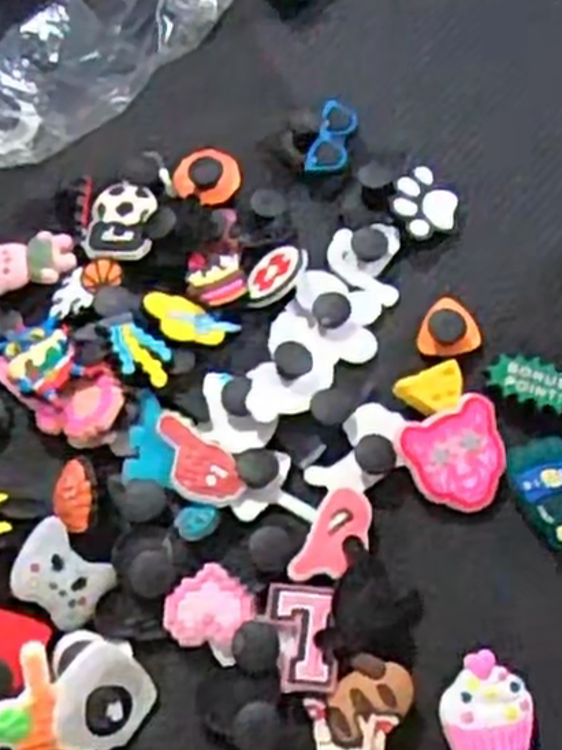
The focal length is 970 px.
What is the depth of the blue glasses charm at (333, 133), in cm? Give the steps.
Edge pixels: (343, 103), (319, 176)
Physical size ≈ 2.7 cm
Apparent size = √((343 - 319)² + (176 - 103)²) = 77 px
Distance = focal length · physical size / apparent size = 970 · 2.7 / 77 = 34.0 cm
